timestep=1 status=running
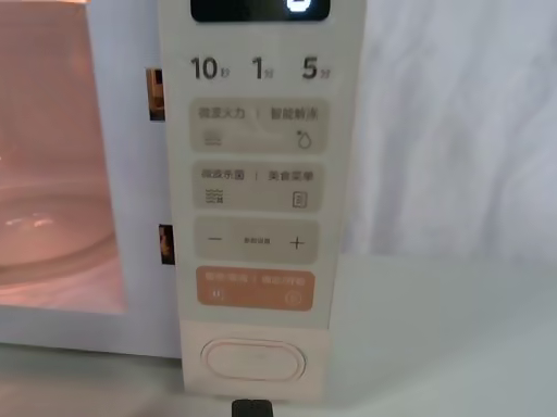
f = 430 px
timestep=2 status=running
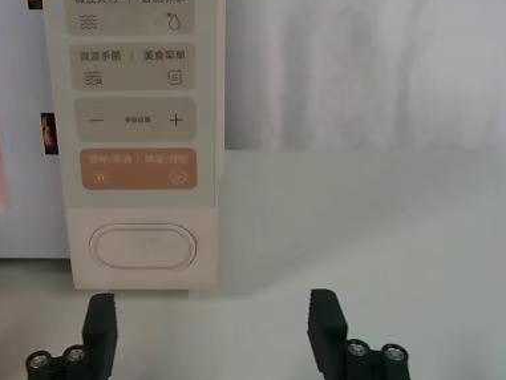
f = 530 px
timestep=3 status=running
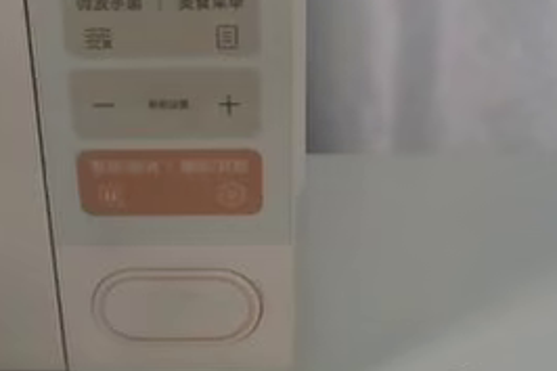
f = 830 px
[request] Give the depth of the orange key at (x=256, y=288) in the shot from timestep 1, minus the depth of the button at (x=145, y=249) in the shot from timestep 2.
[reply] -6.7 cm
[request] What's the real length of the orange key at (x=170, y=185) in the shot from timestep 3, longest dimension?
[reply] 5.9 cm
